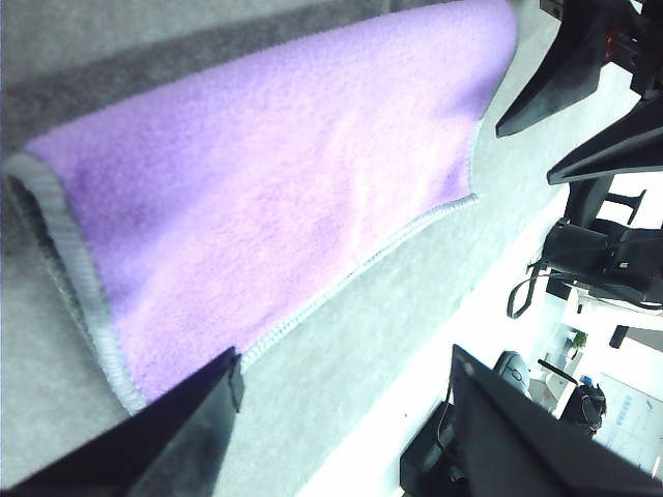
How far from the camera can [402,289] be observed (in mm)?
316

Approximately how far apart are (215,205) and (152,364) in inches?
2.27

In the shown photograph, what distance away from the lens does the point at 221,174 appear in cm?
14.1

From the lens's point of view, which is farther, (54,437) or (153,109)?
(54,437)

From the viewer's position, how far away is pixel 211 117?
0.423 ft

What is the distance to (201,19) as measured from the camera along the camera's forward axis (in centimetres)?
13.5

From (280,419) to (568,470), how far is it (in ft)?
0.667

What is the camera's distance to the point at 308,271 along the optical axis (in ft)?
0.682

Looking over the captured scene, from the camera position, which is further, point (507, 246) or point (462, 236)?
point (507, 246)

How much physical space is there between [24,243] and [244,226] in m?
0.064

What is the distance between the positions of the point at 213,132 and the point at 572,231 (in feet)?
1.847

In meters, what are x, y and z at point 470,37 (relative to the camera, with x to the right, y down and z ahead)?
(0.058, -0.097, 0.219)

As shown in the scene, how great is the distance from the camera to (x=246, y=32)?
14.7 centimetres

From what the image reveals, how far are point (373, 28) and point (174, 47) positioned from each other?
74 mm

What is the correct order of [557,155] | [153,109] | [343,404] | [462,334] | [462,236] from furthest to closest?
[557,155], [462,334], [462,236], [343,404], [153,109]

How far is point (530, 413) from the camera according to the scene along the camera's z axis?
9.0 cm

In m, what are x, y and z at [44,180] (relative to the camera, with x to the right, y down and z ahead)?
(-0.064, -0.014, 0.100)

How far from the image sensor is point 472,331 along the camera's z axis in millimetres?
488

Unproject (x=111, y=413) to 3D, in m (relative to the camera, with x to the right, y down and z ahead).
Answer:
(-0.080, 0.057, 0.163)

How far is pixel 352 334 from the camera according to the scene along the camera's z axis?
0.934 feet

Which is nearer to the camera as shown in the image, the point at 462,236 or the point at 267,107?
the point at 267,107

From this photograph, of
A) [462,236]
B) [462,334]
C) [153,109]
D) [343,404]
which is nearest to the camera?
[153,109]

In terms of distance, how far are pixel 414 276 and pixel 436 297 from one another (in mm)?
54
